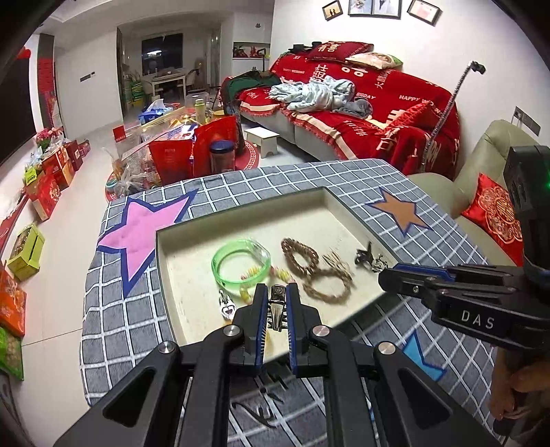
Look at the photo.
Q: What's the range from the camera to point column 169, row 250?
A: 27.6 cm.
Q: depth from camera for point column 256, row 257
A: 28.5 cm.
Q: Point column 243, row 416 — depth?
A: 14.7 cm.
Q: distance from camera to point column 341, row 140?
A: 113.4 cm.
